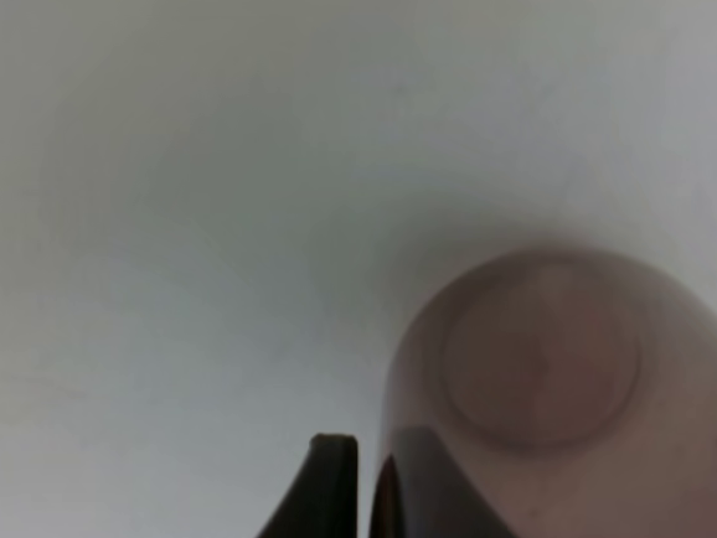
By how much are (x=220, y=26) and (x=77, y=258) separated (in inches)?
2.00

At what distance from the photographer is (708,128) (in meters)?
0.141

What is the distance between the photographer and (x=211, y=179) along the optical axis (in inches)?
5.45

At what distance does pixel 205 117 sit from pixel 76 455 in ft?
0.252

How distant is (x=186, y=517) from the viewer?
16.5 cm

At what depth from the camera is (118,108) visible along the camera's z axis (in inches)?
5.24

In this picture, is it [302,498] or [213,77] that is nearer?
[302,498]

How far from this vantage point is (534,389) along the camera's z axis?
159 millimetres

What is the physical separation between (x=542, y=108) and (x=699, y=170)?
0.033m

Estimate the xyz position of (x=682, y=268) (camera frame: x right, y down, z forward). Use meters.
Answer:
(0.064, 0.000, 0.151)

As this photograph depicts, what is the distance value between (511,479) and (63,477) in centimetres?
9.6

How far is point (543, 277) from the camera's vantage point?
151 millimetres

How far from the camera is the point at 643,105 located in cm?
13.8

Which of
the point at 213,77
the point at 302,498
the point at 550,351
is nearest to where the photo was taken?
the point at 302,498

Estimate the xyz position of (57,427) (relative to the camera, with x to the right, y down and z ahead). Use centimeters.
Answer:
(-6.2, 3.2, 15.5)

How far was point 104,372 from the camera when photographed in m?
0.151

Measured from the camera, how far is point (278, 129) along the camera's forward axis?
0.446ft

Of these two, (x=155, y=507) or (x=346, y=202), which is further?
(x=155, y=507)

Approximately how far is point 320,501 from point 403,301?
0.060 metres

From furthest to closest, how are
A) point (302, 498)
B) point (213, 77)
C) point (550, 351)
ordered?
point (550, 351) → point (213, 77) → point (302, 498)

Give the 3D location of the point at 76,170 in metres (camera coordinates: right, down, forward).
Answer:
(-0.051, -0.018, 0.136)

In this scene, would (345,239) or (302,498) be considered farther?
(345,239)

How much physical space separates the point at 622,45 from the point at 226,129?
0.072 m
